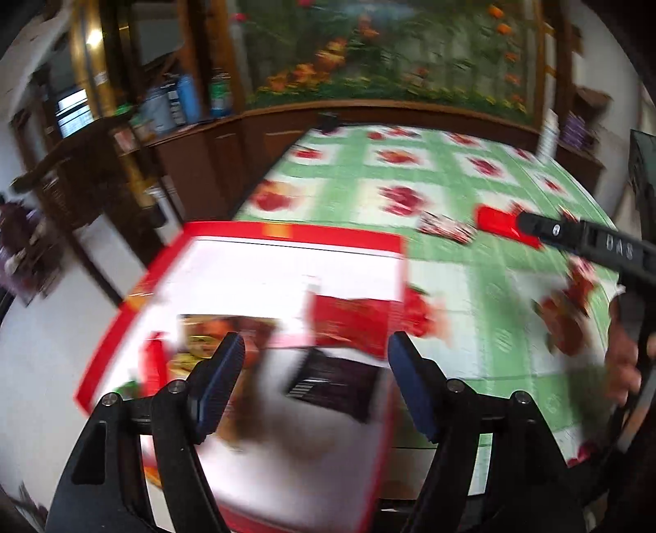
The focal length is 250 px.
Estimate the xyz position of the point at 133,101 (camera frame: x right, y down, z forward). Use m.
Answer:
(-1.418, -1.307, 1.244)

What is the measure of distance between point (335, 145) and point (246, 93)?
109.4 cm

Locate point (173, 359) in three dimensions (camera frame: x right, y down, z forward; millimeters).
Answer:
(-96, 61, 143)

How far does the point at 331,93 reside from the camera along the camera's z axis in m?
1.126

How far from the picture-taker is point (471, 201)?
0.337 metres

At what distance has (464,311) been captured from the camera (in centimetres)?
21.0

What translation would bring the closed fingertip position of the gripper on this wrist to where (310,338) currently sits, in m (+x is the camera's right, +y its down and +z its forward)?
(-0.004, 0.019, 0.059)

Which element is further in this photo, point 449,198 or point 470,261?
point 449,198

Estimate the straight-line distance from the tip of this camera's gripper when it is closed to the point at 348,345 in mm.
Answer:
53

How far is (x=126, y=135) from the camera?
124.4 centimetres

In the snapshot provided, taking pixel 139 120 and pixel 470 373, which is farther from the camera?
pixel 139 120

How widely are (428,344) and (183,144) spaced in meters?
1.615

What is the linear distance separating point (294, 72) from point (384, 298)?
1405 mm

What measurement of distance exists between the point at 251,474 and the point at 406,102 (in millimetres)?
1489

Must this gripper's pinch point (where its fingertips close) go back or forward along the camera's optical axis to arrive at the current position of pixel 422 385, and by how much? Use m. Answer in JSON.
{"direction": "back", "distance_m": 0.056}

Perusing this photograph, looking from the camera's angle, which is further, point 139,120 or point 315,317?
point 139,120

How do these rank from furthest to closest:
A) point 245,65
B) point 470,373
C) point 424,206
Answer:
point 245,65
point 424,206
point 470,373

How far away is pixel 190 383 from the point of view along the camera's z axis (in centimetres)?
7.3

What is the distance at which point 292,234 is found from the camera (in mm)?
267

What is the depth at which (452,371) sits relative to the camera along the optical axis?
17.2 centimetres

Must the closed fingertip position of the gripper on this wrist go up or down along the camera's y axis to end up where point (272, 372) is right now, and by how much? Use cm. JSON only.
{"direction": "down", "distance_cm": 4.4}

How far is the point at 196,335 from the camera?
155 millimetres

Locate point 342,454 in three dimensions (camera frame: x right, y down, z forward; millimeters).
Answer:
(17, 121, 133)

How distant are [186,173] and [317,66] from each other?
1030mm

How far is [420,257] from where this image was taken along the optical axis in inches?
10.48

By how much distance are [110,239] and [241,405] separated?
8.729 feet

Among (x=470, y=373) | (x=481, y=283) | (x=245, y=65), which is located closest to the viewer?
(x=470, y=373)
